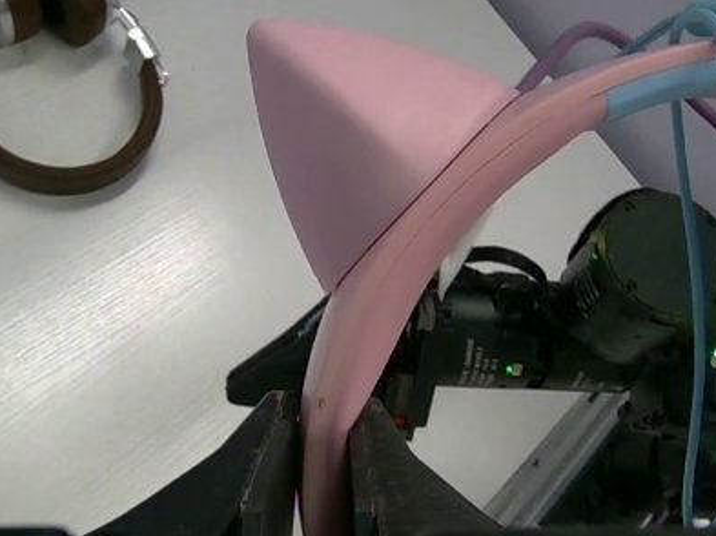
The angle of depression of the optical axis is 57 deg.
